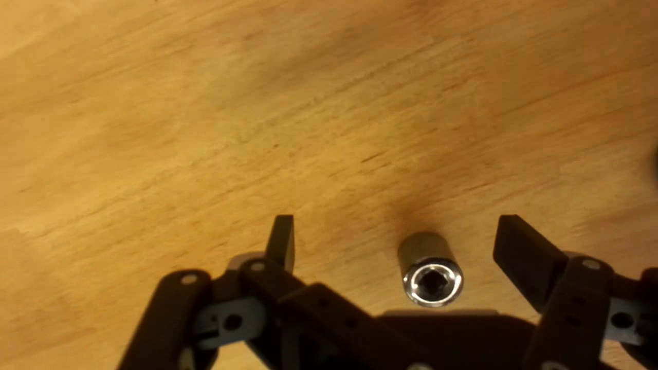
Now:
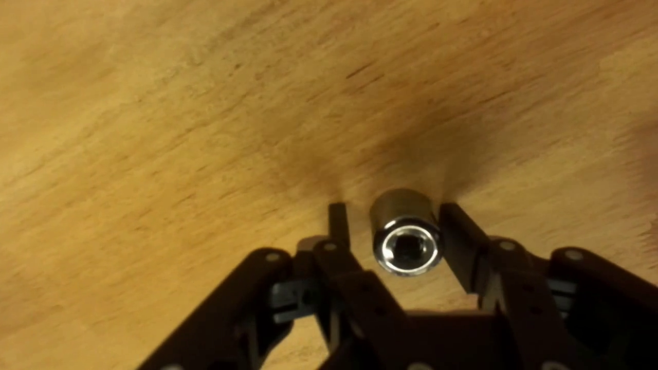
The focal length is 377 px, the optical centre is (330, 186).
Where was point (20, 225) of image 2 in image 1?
[73, 256]
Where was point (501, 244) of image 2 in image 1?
on the gripper
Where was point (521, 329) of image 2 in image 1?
on the gripper
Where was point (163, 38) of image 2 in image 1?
[219, 120]
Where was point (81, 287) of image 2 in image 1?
[116, 313]
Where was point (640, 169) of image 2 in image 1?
[593, 253]
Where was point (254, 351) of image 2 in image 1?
on the gripper
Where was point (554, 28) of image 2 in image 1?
[524, 140]
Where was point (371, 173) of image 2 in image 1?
[375, 238]
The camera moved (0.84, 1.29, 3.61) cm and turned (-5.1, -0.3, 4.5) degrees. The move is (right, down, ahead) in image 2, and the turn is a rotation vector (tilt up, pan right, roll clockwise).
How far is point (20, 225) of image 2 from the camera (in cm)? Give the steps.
Same point in image 1: (73, 256)
Lens distortion: small
Without the rotation = (73, 256) rotated by (5.1, 0.3, -4.5) degrees = (84, 241)
Shift in x = 84 - 20 = 64 px
Pixels from centre = 84 - 330 = -246 px
Depth = (focal length × move right - pixels from centre × move ahead) / shift = (377 × 0.84 - (-246) × 3.61) / 64 = (316.68 - (-888.06)) / 64 = 1204.74 / 64 = 18.8 cm
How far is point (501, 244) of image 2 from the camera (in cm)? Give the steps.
Same point in image 1: it moves with the camera, so can't triangulate
Estimated depth ≈ 12.6 cm
